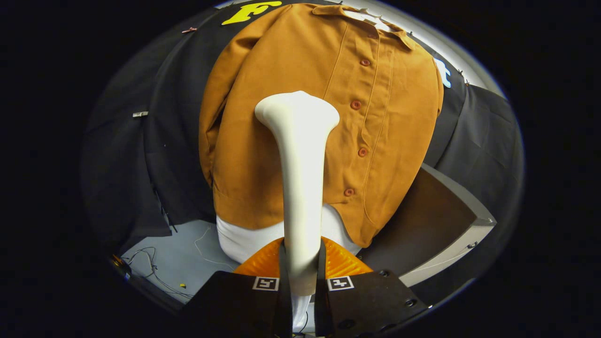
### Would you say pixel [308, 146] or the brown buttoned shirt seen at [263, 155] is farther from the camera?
The brown buttoned shirt seen at [263, 155], I'd say.

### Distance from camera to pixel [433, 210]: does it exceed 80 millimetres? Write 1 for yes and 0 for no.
1

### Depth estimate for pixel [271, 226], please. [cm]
Its depth is about 25.6 centimetres.

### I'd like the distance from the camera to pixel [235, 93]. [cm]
Pixel [235, 93] sits about 16.7 centimetres away.

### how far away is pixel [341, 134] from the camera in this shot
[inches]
The depth is 8.3 inches.

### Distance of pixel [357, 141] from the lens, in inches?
The camera is 8.4 inches from pixel [357, 141].

